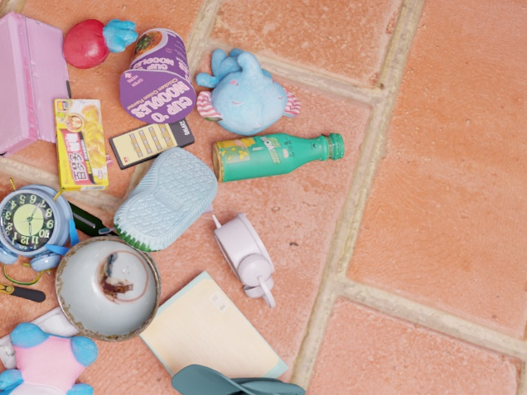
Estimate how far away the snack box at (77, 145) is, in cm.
121.8
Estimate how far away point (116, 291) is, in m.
1.09
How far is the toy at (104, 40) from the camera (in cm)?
128.7
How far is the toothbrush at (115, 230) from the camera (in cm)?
120.4
